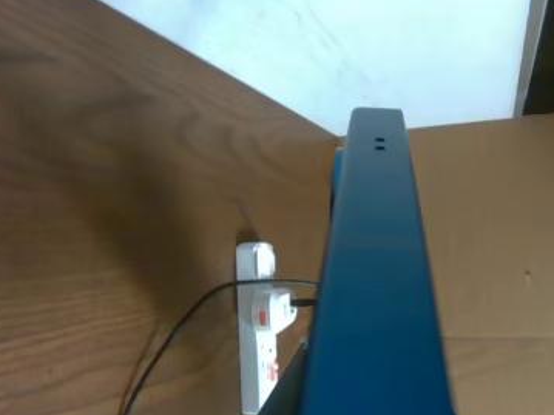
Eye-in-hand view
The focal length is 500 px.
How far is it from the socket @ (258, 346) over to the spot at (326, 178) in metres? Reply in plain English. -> In the real scene, the socket @ (258, 346) and the spot at (326, 178) are separated by 0.437 meters, point to point.
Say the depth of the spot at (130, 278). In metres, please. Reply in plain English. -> The scene depth at the spot at (130, 278) is 0.461 meters.
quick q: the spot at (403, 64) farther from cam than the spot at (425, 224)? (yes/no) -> no
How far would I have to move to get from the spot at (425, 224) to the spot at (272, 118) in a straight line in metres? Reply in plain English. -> A string stretched from the spot at (425, 224) to the spot at (272, 118) would measure 0.388 meters.
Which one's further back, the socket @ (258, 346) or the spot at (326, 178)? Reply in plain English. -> Ranking the socket @ (258, 346) and the spot at (326, 178) by depth, the farther comes out as the spot at (326, 178).
